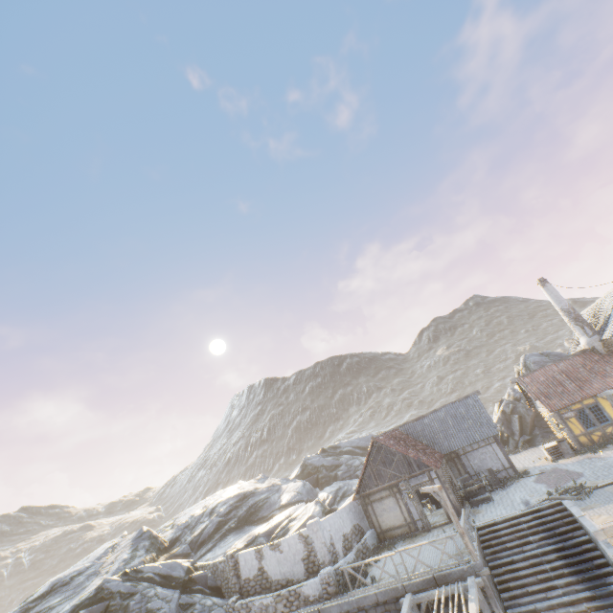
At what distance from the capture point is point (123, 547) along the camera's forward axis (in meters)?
24.0

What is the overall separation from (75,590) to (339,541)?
61.8 feet

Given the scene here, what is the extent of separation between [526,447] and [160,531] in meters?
36.8

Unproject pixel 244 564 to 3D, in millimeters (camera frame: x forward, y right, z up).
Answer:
(18406, -3710, -15502)

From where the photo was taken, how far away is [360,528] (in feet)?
65.4

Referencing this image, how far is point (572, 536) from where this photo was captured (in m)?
13.8

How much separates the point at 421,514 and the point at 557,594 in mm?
7267

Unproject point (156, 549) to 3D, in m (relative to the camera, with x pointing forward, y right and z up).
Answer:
(25.17, -12.31, -19.94)

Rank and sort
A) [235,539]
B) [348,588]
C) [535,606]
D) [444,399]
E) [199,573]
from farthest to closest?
[444,399], [235,539], [199,573], [348,588], [535,606]

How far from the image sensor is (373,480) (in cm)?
2073

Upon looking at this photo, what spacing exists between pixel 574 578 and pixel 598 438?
12.1m

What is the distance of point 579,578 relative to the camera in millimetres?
12539

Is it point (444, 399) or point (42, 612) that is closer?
point (42, 612)

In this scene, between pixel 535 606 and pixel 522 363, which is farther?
pixel 522 363

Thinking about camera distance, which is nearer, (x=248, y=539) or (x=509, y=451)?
(x=248, y=539)

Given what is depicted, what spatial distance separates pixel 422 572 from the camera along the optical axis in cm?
1362

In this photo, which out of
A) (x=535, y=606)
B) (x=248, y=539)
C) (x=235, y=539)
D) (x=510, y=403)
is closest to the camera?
(x=535, y=606)

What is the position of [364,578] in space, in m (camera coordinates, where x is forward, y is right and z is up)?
(15.94, 3.01, -14.12)

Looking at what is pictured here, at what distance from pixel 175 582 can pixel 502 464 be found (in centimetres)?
2315

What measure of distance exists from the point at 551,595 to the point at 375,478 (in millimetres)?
9713

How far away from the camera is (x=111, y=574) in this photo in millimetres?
20406

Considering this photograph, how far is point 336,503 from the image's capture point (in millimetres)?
29172

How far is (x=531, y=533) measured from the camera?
1480 cm
